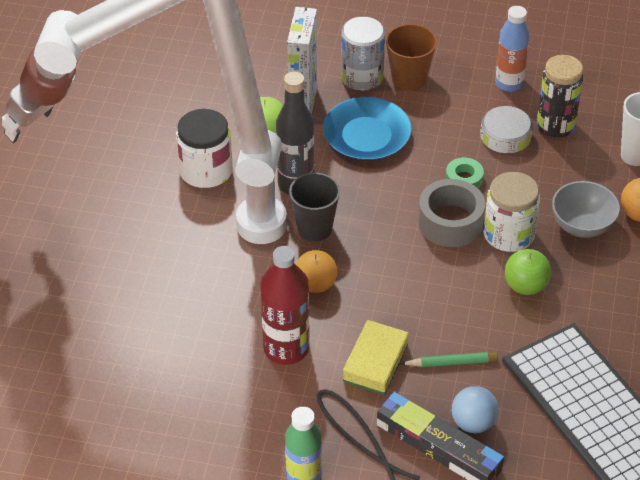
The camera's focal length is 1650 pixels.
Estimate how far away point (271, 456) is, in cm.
234.1
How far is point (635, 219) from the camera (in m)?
2.616
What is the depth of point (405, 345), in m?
2.453
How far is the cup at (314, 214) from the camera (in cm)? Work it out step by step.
Actual size ≈ 10.7 cm
Edges: (314, 173), (314, 241)
Apparent size = 241 - 173 = 68 px
Depth = focal length * actual size / apparent size = 1650 * 10.7 / 68 = 259.6 cm
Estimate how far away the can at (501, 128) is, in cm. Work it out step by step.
Actual size ≈ 8.2 cm
Edges: (481, 126), (531, 133)
Apparent size = sqrt((531 - 481)^2 + (133 - 126)^2) = 50 px
Depth = focal length * actual size / apparent size = 1650 * 8.2 / 50 = 270.6 cm
